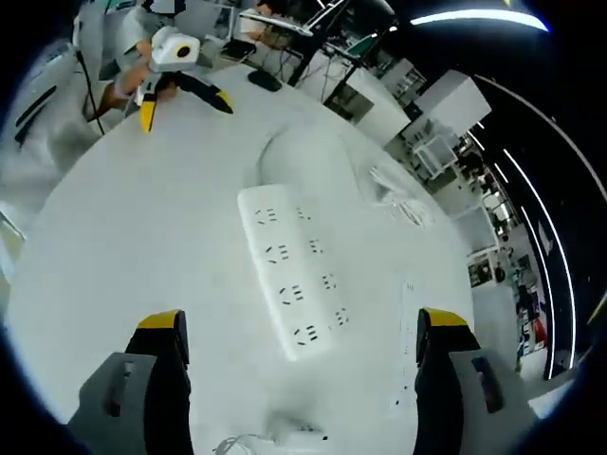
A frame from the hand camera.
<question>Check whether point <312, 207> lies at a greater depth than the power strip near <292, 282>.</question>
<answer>Yes</answer>
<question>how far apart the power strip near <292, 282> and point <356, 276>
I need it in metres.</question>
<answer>That's roughly 0.125 m.</answer>
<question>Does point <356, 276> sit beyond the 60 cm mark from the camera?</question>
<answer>No</answer>
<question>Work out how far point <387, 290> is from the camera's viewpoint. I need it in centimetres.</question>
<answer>I'd estimate 30.8 cm.</answer>
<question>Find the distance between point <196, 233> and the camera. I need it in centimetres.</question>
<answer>20.5 cm from the camera.</answer>
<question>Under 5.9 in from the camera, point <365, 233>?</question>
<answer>No</answer>
